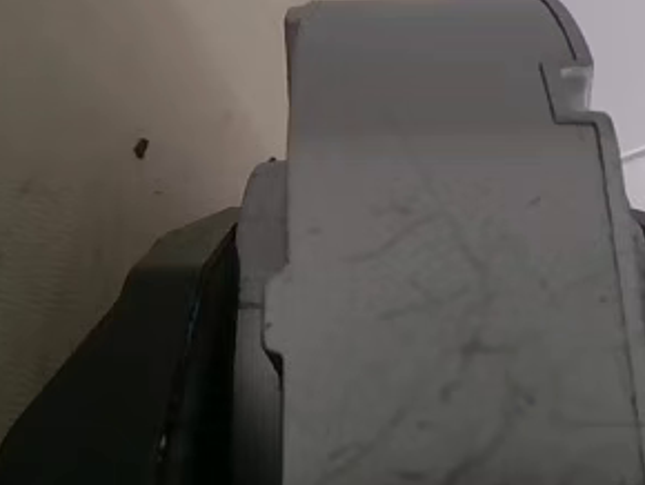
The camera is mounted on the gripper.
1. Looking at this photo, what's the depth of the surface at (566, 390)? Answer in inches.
Approx. 2.7in.
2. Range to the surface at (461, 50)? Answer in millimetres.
Approx. 87mm.
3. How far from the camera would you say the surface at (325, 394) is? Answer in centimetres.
Approx. 6.8cm.
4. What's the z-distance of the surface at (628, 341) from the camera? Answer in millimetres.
Approx. 70mm.
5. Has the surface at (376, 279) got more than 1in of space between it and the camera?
Yes.
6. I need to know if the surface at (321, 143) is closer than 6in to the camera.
Yes.
